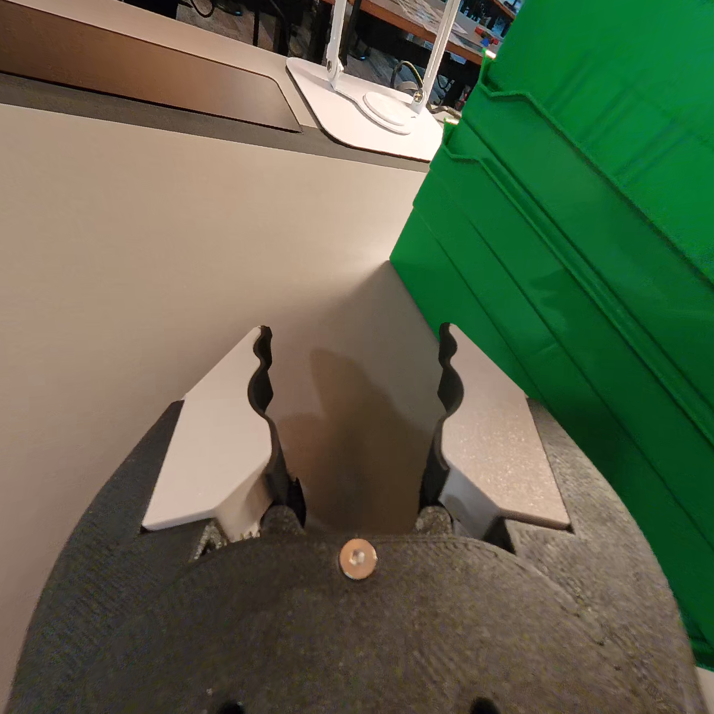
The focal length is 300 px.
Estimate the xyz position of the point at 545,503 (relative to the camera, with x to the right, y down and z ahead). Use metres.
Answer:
(0.039, 0.030, 0.062)

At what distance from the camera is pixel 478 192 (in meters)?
0.165

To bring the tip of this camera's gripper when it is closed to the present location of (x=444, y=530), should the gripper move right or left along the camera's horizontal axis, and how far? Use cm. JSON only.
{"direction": "right", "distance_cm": 1.7}

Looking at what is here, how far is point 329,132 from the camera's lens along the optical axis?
31.4 cm

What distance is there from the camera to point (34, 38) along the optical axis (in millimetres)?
218

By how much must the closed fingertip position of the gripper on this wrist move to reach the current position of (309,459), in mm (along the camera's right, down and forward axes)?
(-24, 68, 1)

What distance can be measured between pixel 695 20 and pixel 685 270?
7.7 centimetres

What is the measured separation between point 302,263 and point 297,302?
3.6cm

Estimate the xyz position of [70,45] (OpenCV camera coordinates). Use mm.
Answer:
(-220, -239, 230)

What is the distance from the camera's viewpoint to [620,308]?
0.125 metres

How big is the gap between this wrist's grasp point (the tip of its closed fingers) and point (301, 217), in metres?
0.137

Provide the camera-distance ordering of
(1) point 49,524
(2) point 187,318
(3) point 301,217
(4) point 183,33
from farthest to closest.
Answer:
1. (4) point 183,33
2. (3) point 301,217
3. (2) point 187,318
4. (1) point 49,524

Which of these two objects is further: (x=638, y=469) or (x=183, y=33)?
(x=183, y=33)

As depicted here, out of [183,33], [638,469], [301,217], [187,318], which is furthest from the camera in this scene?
[183,33]

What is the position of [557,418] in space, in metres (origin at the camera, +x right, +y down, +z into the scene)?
(0.105, 0.032, 0.157)

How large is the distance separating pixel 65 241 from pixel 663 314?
0.278 metres

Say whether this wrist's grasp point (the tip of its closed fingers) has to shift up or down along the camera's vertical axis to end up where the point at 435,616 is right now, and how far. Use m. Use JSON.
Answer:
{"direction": "down", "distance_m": 0.054}

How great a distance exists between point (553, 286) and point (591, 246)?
0.022m

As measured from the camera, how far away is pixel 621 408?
0.131m

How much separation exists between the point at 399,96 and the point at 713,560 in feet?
1.879

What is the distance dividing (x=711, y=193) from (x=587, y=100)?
0.187ft

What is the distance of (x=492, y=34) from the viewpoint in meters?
1.912

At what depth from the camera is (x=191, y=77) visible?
272mm

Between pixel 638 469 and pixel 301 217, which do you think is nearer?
pixel 638 469

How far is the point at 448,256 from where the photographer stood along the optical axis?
19.4 cm

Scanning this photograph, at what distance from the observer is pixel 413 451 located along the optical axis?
178 mm
